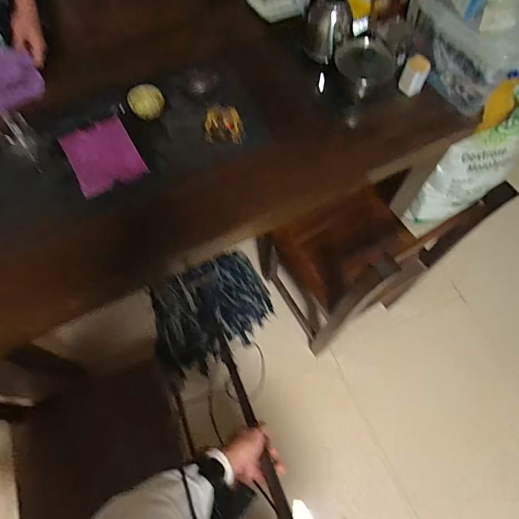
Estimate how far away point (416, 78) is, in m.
1.00
